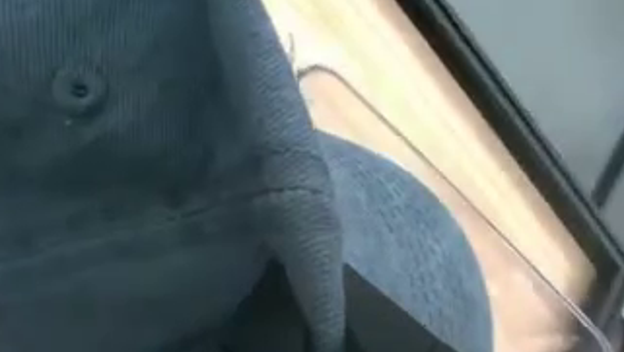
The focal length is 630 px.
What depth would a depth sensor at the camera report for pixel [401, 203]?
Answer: 4.9 inches.
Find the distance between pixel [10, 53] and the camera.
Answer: 4.1 inches.
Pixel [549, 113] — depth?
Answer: 83.8 inches.
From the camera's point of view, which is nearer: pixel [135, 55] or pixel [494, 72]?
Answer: Pixel [135, 55].
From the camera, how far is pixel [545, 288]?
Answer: 19.2 inches.
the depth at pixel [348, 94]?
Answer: 16.4 inches.
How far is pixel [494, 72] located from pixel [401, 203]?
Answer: 15.2 inches.
